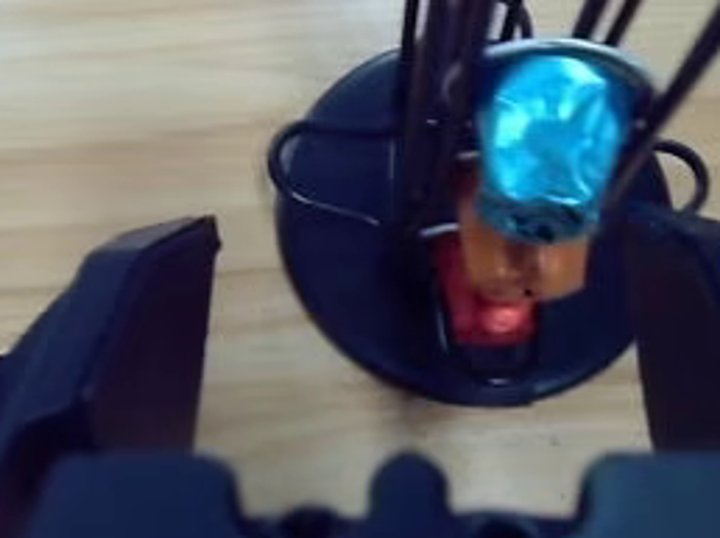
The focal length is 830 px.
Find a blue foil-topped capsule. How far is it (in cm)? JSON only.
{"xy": [559, 98], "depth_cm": 12.8}
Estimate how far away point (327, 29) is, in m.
0.253
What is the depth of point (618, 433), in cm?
21.6
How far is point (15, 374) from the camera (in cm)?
8.1
